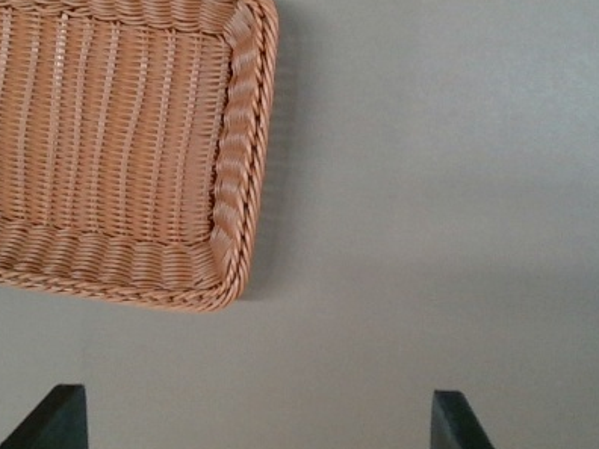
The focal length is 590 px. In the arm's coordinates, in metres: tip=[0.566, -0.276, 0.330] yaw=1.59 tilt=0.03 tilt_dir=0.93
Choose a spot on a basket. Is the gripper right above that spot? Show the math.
Basket: at (239, 133)
Where the gripper would land: (274, 231)
Error right in the image ≈ -0.024 m
Error up in the image ≈ 0.081 m
Image right, in the arm's axes = (cos(yaw), sin(yaw)) = (cos(1.59), sin(1.59)) = (-0.019, 1.000)
Image up, in the arm's axes = (-sin(yaw), cos(yaw)) = (-1.000, -0.019)
Move = error right * image right + error up * image up = -0.024 * (-0.019, 1.000) + 0.081 * (-1.000, -0.019) = (-0.081, -0.026) m
Target = tip + move = (0.566, -0.276) + (-0.081, -0.026) = (0.485, -0.302) m
Length of the move = sqrt((-0.081)^2 + (-0.026)^2) = 0.085 m
Lined up (within 0.02 m)? 0.085 >= 0.02, so no
